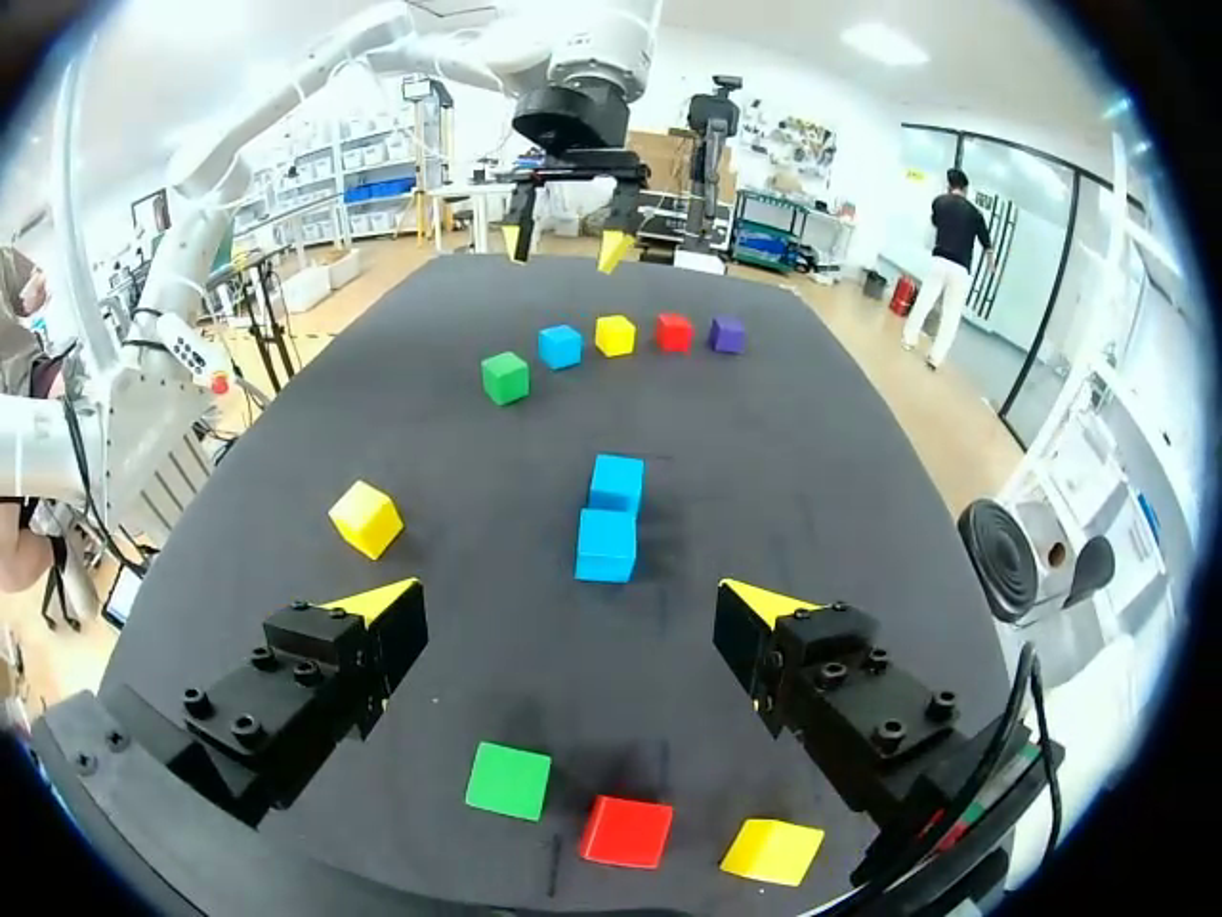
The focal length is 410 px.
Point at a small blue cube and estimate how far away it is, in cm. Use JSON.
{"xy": [604, 533], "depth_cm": 21.1}
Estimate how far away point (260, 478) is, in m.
0.25
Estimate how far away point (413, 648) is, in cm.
8.8
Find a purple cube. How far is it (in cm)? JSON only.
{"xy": [728, 335], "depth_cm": 42.0}
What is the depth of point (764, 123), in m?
2.96
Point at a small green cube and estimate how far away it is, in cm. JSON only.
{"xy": [506, 373], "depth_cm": 31.9}
